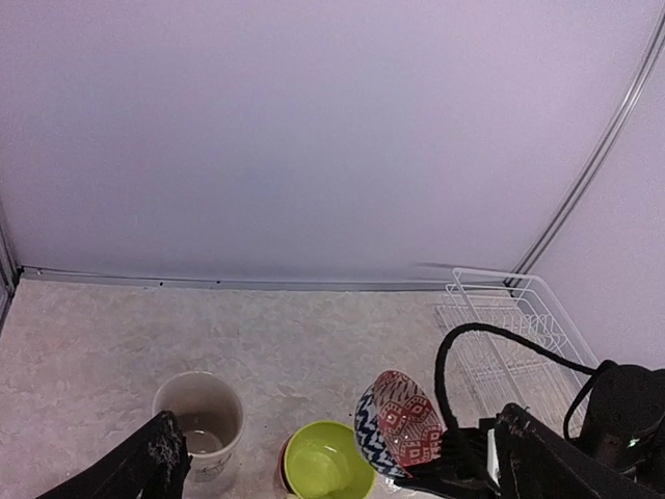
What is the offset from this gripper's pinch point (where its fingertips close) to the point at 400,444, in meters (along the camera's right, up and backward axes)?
(0.057, -0.119, -0.192)

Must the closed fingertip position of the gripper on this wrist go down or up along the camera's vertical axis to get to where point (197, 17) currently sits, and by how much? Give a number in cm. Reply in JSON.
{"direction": "up", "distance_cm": 32.5}

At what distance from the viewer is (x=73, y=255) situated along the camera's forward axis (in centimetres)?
51.0

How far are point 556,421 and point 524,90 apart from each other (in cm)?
65.1

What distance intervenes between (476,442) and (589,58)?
73.9 centimetres

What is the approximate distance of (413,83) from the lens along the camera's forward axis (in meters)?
0.498

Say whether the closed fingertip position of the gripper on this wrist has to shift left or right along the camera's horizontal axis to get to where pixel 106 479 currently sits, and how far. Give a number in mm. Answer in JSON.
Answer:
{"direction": "left", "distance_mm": 50}

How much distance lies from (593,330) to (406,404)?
27.68 inches

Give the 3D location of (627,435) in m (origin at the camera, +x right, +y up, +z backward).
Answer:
(0.197, -0.124, -0.168)

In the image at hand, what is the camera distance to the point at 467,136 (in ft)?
1.947

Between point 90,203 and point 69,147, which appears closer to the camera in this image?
point 69,147

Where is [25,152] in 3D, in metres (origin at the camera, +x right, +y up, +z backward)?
(-0.430, 0.136, -0.372)

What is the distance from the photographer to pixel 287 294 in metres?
0.656

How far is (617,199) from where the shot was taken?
68.9cm

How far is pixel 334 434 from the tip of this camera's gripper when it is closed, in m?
0.361

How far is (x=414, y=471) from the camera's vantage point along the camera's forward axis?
0.267 metres

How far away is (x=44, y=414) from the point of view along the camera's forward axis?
333mm

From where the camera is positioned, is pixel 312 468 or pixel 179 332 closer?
pixel 312 468

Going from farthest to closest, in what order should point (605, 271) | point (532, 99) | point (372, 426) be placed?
point (605, 271)
point (532, 99)
point (372, 426)

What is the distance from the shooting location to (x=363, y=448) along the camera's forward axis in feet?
0.989

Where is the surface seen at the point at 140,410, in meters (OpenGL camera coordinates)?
(-0.252, -0.208, -0.402)

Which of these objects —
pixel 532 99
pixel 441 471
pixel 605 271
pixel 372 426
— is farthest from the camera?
pixel 605 271

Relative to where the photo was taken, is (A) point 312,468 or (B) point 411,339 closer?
(A) point 312,468

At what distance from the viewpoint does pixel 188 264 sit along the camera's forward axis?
60.4 centimetres

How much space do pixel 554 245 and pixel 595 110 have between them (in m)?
0.380

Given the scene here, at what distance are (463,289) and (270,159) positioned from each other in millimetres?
580

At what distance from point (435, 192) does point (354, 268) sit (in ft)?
0.721
